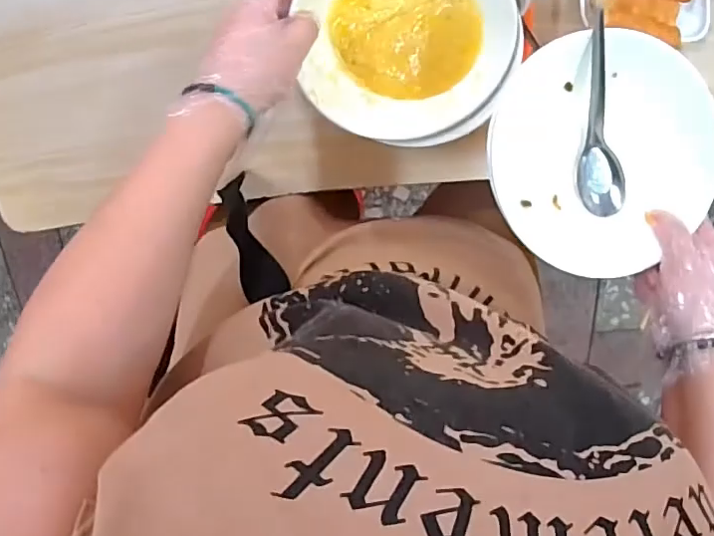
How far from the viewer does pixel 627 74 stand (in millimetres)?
392

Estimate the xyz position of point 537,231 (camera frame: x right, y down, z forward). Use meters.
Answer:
(0.126, -0.027, 0.418)

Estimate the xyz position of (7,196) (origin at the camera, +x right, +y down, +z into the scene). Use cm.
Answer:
(-34.7, -7.8, 53.7)

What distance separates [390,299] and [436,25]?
251 millimetres

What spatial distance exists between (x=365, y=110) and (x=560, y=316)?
3.712 feet

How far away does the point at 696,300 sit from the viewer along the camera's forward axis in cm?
37.7

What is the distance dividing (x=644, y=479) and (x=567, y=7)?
437 mm

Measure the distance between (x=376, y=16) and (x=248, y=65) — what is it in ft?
0.458

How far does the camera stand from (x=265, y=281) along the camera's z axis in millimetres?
394

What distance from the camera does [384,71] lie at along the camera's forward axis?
0.477m

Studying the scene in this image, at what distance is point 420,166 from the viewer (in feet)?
1.847

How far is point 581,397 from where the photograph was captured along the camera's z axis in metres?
0.241

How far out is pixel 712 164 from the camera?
0.384 metres

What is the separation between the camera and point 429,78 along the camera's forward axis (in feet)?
1.583

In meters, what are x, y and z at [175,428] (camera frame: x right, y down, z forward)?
(-0.064, 0.055, 0.203)

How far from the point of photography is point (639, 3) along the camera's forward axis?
18.02 inches
